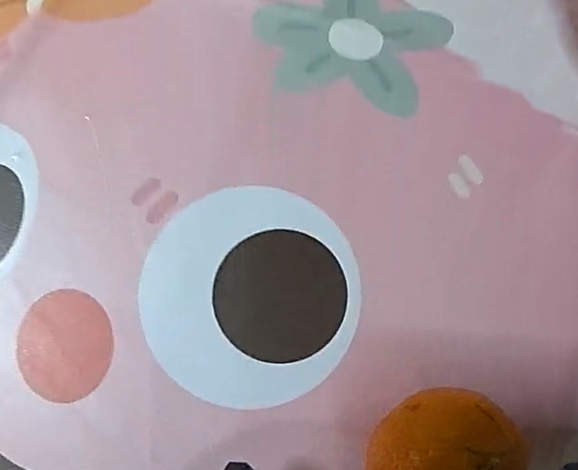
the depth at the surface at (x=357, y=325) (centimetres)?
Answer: Around 15.1cm
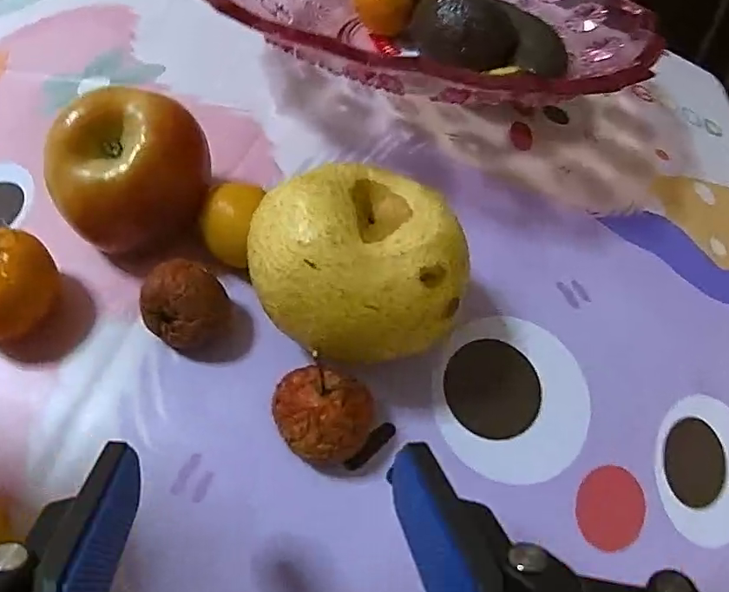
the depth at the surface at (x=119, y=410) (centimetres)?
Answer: Around 16.9cm
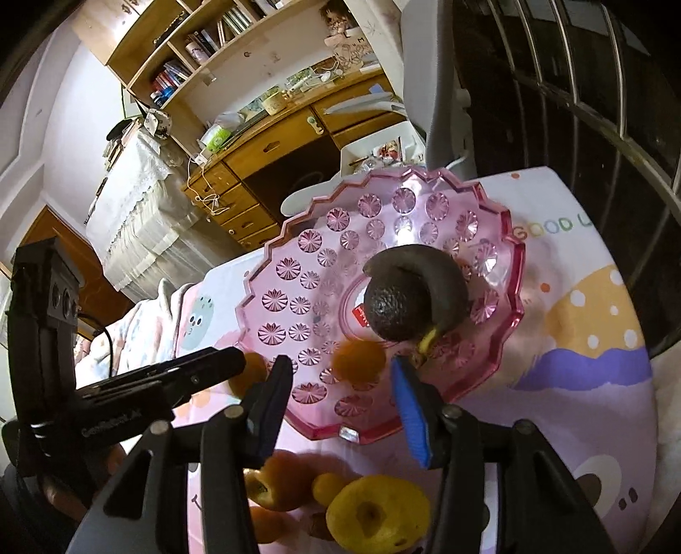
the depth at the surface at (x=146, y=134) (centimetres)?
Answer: Around 92.8cm
